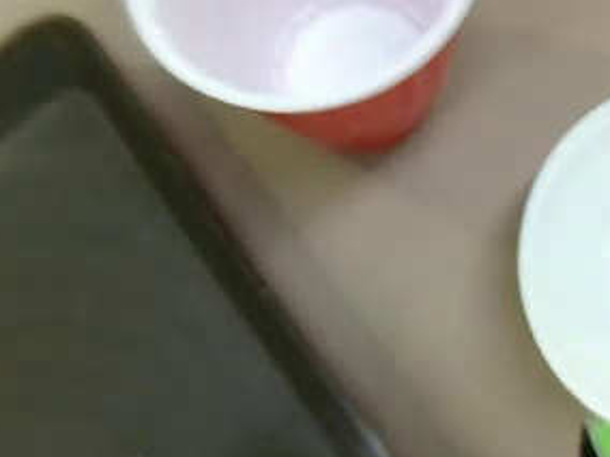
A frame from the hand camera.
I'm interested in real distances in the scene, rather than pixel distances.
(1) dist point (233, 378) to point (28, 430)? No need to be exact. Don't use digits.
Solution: Eight centimetres
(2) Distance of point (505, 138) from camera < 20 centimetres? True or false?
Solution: False
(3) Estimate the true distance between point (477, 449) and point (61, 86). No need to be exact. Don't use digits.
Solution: Twenty-one centimetres
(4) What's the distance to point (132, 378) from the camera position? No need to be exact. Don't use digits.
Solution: Twenty-seven centimetres
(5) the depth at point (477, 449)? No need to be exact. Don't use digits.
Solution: Twenty-six centimetres
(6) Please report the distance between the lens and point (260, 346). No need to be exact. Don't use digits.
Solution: Twenty-seven centimetres
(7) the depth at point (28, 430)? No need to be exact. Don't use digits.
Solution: Twenty-seven centimetres
